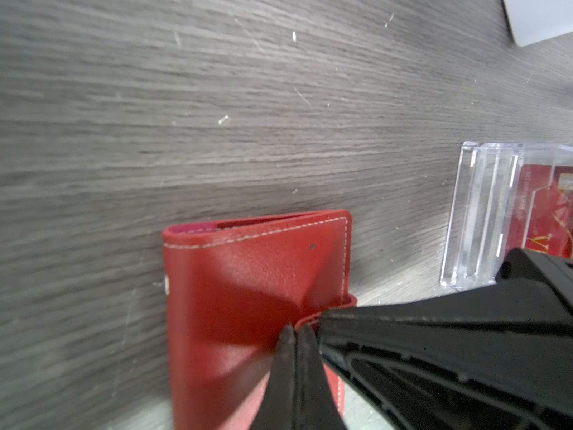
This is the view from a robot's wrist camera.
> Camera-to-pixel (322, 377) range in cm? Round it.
7 centimeters
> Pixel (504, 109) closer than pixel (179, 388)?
nope
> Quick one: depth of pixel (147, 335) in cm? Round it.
8 centimeters
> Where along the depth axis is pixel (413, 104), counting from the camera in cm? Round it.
13 centimeters
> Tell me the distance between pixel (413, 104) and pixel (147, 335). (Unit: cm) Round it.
16 centimeters
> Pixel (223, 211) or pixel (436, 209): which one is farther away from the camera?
pixel (436, 209)
